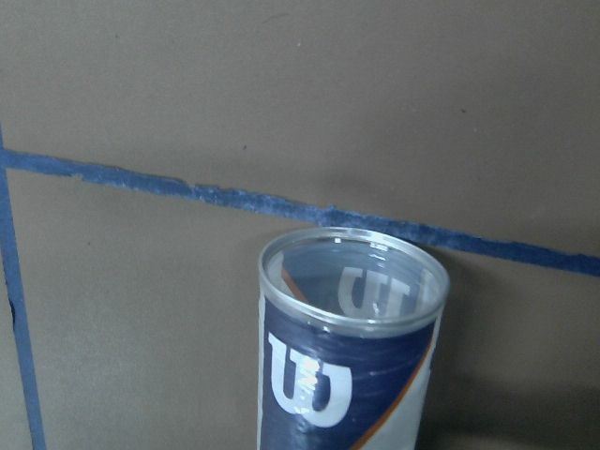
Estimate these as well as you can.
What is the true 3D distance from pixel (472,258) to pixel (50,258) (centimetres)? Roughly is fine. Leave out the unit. 22
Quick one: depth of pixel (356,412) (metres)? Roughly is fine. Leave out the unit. 0.16
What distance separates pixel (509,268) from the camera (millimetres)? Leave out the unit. 207
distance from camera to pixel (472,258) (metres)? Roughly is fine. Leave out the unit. 0.21
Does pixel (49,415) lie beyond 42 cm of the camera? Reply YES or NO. NO
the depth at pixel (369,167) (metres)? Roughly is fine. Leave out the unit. 0.20
